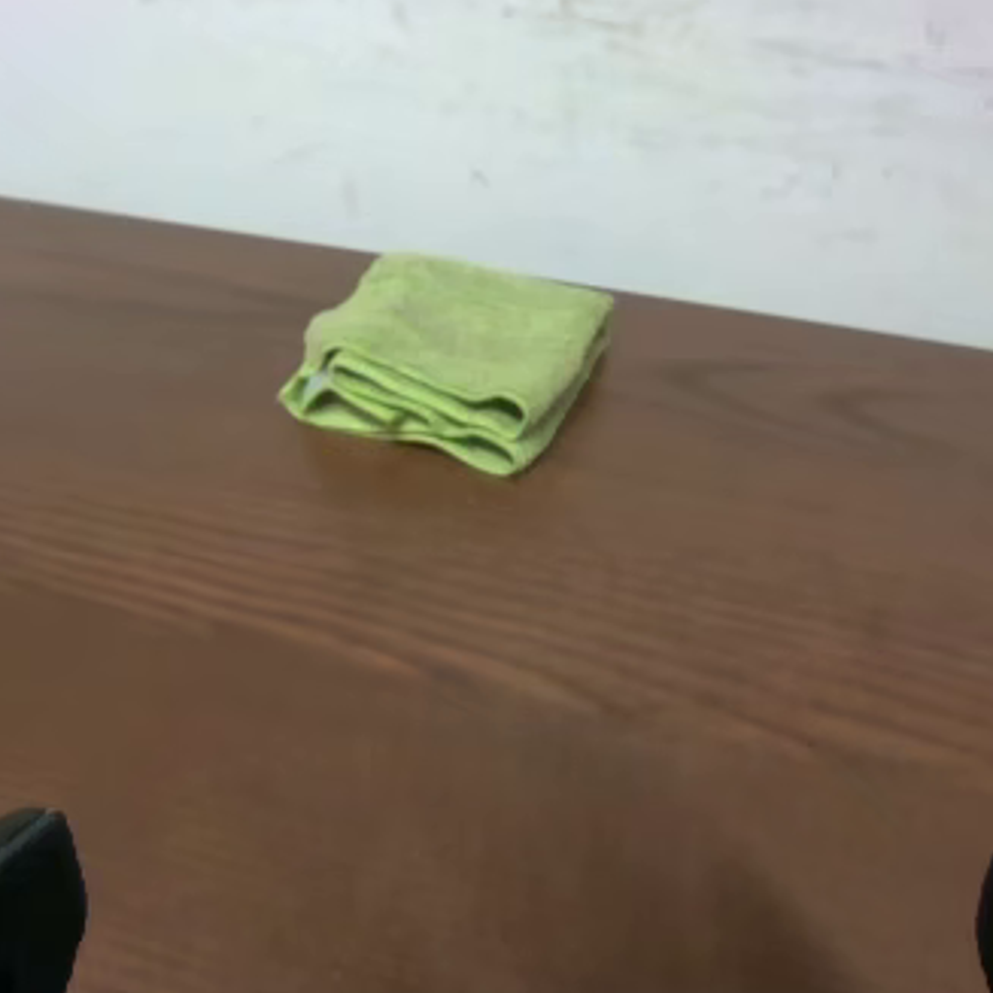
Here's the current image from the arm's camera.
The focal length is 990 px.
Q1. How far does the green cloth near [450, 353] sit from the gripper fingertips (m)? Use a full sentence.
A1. The gap from the gripper tips to the green cloth is around 0.384 m.

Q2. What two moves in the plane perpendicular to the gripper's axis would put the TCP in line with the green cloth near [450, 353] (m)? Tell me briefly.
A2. Move 0.035 m to the left and 0.062 m down.

